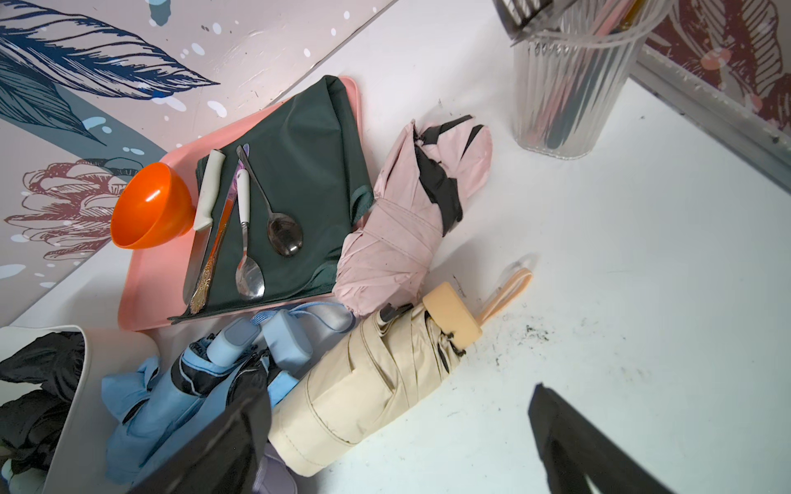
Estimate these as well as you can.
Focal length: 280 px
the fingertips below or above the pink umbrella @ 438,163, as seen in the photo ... Below.
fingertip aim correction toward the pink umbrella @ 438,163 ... 31 millimeters right, then 42 millimeters up.
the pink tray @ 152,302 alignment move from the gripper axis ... 338 millimeters left, then 149 millimeters down.
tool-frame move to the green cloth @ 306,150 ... 113 millimeters left, then 33 millimeters up, then 286 millimeters forward.
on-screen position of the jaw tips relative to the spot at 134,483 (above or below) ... Above.
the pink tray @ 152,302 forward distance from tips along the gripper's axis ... 240 millimeters.
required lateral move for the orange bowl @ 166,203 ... Left.
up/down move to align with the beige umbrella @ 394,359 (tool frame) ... 66 millimeters down.
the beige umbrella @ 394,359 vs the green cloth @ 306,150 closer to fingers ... The beige umbrella.
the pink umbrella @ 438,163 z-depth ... 224 millimeters.
